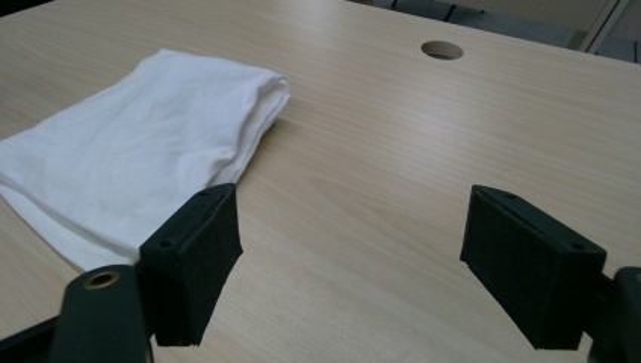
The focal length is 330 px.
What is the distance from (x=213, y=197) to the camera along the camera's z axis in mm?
89

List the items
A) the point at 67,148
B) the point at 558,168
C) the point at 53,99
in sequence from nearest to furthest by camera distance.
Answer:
1. the point at 67,148
2. the point at 558,168
3. the point at 53,99

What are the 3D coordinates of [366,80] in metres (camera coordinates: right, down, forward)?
(0.049, -0.105, 0.345)

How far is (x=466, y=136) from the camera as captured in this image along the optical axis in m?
0.284

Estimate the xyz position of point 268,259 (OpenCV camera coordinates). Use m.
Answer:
(-0.032, 0.048, 0.203)

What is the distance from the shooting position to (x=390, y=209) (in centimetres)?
23.0

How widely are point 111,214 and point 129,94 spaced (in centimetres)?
11.7

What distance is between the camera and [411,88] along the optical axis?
0.335m

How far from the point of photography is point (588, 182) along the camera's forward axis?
0.250m

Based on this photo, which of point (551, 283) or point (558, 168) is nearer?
point (551, 283)

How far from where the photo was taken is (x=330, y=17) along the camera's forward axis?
45.8 cm

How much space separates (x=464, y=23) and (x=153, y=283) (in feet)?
8.058

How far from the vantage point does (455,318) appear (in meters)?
0.180

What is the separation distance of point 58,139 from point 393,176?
0.256 m

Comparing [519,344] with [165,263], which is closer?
[165,263]

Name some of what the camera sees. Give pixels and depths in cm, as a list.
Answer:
- cloth (129, 144): 22.9 cm

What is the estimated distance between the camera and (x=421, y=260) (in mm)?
203

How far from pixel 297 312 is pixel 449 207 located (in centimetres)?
12.7
